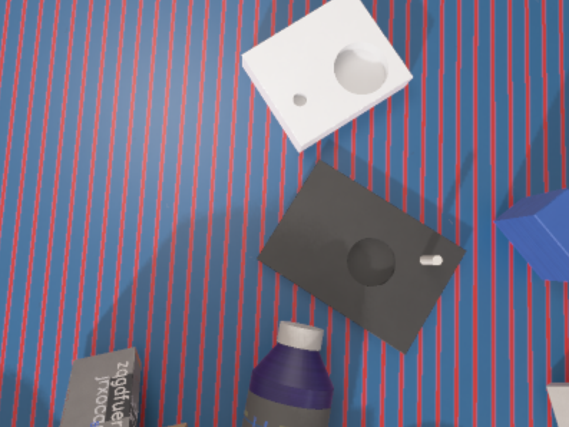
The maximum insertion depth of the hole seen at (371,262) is 0.007 m.
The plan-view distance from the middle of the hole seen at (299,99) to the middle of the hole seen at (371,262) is 0.126 m.
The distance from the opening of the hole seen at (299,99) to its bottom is 0.008 m.
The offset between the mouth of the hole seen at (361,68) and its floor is 0.015 m.
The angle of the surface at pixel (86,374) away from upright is 34 deg.
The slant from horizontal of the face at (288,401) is 5 deg.
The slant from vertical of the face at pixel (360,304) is 90 deg.
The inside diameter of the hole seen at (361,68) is 0.040 m.
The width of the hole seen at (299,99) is 0.010 m.
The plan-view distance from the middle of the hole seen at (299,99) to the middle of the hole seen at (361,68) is 0.050 m.
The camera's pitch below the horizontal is 85 deg.
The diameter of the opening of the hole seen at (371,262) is 0.035 m.
